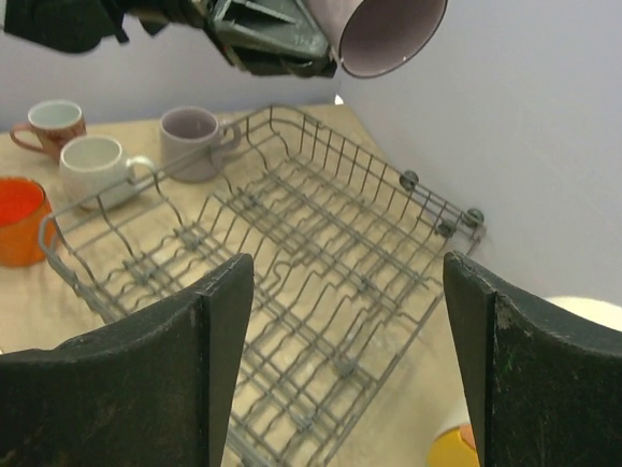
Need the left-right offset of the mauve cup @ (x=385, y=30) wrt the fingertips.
Right: 2.7 cm
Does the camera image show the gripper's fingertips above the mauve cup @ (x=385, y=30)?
No
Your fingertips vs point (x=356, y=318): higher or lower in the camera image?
Higher
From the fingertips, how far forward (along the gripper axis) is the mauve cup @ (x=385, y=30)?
About 22.0 cm
